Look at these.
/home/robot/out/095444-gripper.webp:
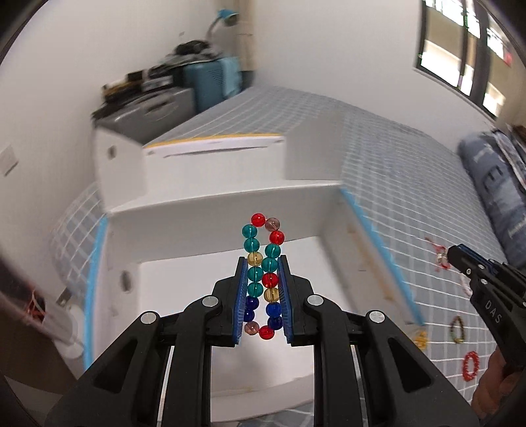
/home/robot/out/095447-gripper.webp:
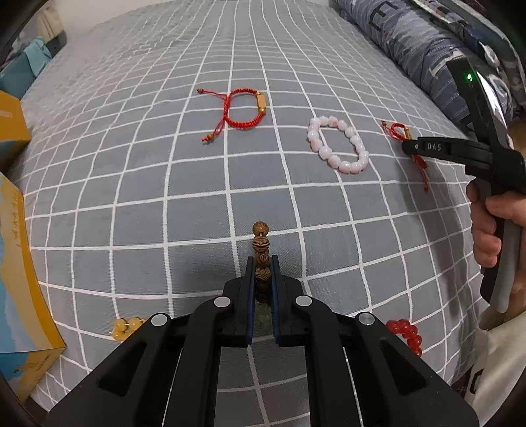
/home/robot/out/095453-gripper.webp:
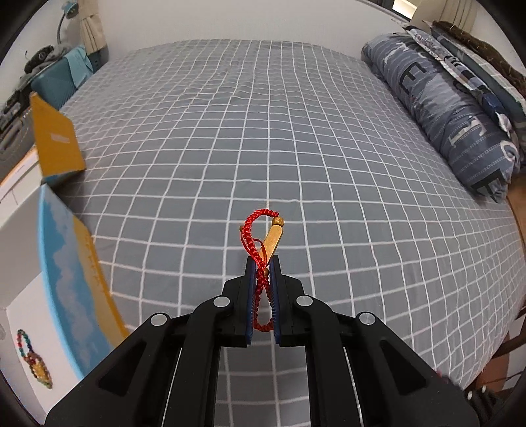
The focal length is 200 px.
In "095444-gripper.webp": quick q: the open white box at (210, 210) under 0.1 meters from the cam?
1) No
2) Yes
1) No
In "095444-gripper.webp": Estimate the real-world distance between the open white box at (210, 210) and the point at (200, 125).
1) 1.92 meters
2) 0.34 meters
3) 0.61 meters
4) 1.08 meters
3) 0.61 meters
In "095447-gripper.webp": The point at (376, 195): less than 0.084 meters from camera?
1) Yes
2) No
2) No
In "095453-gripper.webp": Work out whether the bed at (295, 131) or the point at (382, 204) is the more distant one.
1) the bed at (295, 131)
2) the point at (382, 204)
1) the bed at (295, 131)
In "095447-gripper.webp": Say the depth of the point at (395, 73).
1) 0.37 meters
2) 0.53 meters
1) 0.37 meters
